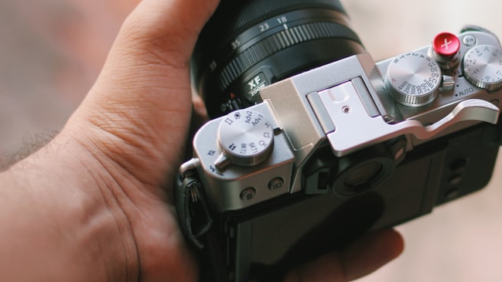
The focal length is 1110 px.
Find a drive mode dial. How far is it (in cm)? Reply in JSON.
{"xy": [244, 138], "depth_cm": 36.2}
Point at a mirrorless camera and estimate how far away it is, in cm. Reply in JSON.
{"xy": [329, 117], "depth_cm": 36.5}
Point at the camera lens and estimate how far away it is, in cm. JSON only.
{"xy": [268, 25], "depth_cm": 40.6}
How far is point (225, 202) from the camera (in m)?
0.37
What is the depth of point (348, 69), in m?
0.38
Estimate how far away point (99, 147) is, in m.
0.40
